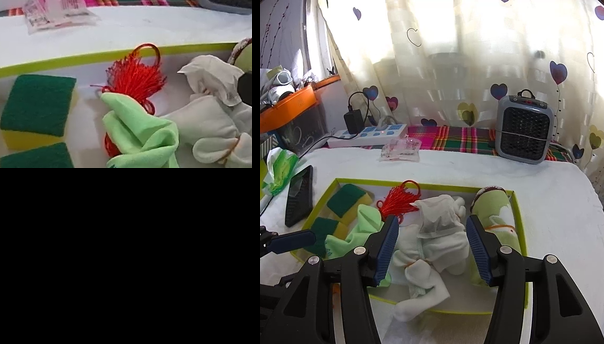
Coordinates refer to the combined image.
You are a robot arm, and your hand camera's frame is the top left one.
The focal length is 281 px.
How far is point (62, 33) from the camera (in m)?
0.29
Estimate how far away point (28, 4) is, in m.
0.30
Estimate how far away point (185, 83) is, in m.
0.26
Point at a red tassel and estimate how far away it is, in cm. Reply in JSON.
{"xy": [136, 79], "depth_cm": 22.5}
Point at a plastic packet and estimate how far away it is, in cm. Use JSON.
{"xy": [57, 11], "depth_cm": 30.8}
